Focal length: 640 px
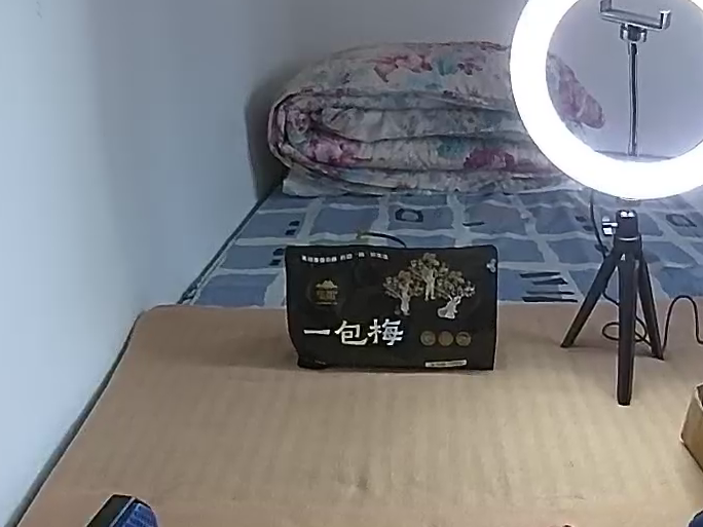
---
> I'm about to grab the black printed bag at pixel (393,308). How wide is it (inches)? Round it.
6 inches
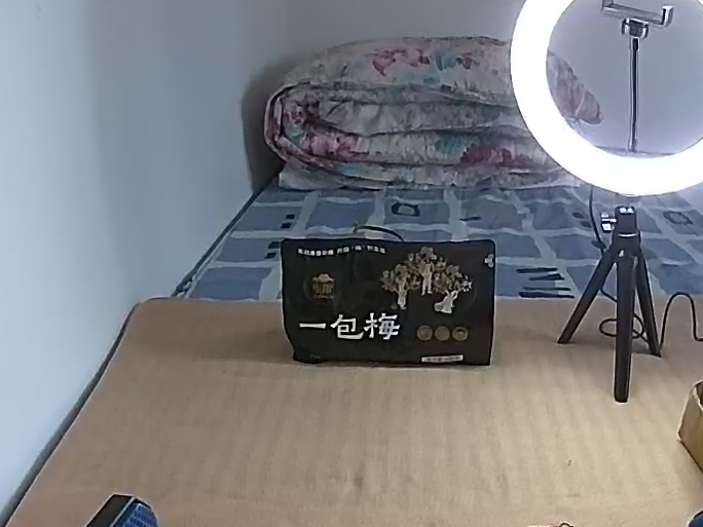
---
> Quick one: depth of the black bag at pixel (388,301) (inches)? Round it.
28 inches
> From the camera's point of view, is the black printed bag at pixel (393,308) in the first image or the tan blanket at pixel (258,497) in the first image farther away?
the black printed bag
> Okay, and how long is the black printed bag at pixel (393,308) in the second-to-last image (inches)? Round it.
9 inches
